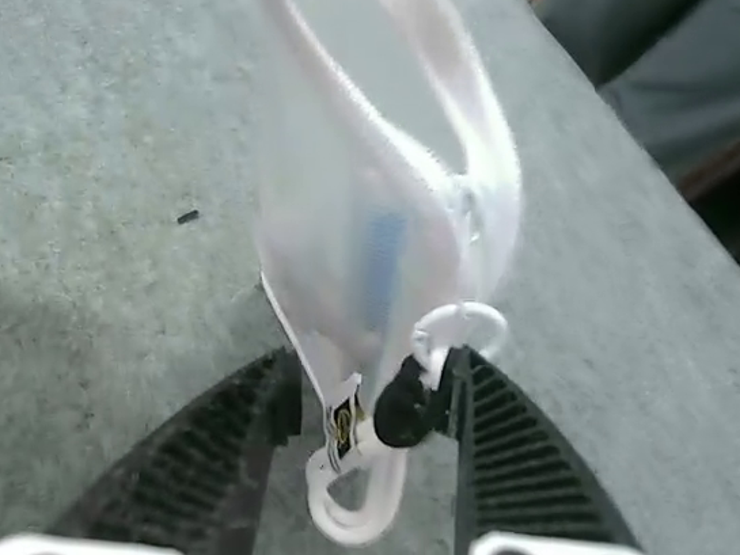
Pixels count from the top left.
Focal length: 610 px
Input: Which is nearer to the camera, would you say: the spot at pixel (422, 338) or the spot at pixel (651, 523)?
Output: The spot at pixel (422, 338) sits closer.
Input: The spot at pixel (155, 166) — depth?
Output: It's about 0.341 meters away.
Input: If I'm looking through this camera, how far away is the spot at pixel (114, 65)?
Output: The depth is 0.360 meters.
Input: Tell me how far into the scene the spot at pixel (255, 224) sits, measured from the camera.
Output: Depth: 0.349 meters.
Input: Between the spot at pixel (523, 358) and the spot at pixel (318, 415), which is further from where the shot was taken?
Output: The spot at pixel (523, 358) is the farther one.
